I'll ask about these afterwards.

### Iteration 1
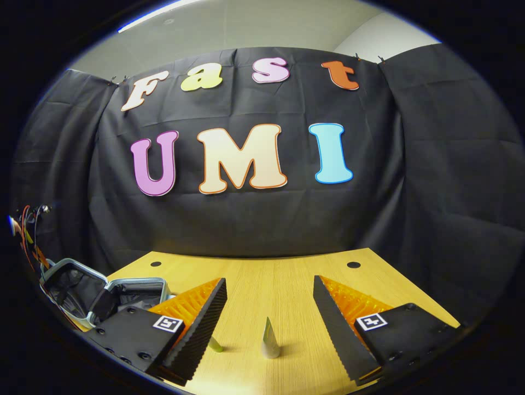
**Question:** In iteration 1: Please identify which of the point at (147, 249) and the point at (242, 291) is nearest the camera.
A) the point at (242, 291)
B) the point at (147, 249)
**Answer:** A


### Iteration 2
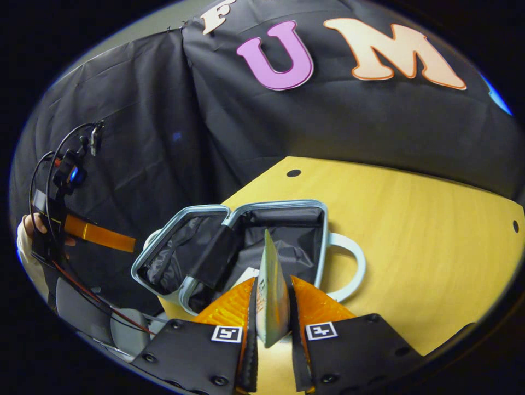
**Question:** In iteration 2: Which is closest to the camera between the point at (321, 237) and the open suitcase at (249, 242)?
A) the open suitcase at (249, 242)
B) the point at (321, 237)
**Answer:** B

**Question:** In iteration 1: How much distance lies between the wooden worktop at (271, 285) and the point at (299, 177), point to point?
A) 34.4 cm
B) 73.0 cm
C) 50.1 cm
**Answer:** C

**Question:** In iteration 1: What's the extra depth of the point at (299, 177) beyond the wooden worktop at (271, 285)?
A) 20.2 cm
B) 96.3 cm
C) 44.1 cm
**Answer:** A

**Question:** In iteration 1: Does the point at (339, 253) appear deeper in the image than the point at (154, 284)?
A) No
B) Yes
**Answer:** B

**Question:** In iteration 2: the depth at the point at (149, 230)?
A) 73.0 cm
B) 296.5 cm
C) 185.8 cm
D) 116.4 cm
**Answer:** A

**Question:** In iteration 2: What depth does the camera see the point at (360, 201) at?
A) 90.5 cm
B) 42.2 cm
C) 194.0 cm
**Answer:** B

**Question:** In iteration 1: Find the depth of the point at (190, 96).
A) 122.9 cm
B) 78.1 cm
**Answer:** B

